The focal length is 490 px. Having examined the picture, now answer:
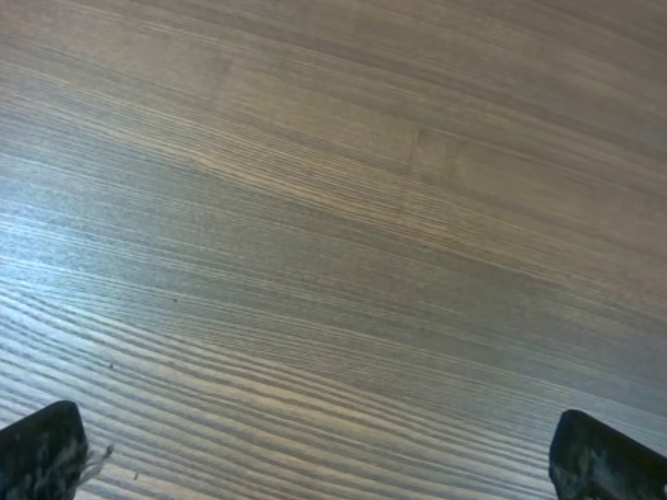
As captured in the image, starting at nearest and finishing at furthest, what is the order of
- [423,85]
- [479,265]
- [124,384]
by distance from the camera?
1. [124,384]
2. [479,265]
3. [423,85]

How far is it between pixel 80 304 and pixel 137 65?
18.9cm

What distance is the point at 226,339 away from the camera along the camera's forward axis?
0.326 metres

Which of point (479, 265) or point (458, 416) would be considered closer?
point (458, 416)

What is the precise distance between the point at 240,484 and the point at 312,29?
1.178 ft

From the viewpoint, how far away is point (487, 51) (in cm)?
45.5

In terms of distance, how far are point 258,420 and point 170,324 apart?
86mm

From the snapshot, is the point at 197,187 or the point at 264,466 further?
the point at 197,187

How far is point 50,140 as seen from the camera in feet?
1.122

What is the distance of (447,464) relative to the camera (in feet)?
1.091

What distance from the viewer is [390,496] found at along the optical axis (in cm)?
31.8

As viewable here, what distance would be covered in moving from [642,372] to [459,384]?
6.21 inches

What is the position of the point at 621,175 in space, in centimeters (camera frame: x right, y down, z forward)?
(26.0, -6.7, 44.4)

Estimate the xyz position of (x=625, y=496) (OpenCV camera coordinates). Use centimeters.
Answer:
(4.5, 3.8, 7.4)

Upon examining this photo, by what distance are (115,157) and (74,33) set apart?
4.36 inches

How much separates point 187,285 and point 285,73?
0.631 feet

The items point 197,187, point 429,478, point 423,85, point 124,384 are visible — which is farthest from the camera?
point 423,85

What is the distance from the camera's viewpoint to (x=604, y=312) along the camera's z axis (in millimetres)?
396

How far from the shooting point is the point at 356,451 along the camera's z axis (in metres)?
0.322

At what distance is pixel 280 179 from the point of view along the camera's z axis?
14.61 inches

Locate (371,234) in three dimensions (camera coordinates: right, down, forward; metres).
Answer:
(0.028, -0.012, 0.373)

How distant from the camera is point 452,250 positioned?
15.10 inches

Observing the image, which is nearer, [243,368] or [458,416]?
[243,368]
